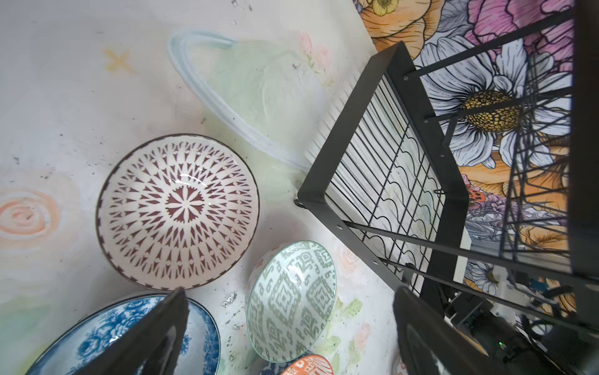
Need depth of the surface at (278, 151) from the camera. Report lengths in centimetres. 27.7 cm
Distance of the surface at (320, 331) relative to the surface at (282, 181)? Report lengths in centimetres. 17.5 cm
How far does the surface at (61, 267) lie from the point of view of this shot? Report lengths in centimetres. 16.7 cm
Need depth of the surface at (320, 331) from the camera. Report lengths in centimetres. 24.8 cm
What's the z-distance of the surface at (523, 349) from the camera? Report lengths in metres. 0.301 m
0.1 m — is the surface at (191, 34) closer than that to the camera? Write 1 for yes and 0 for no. 0
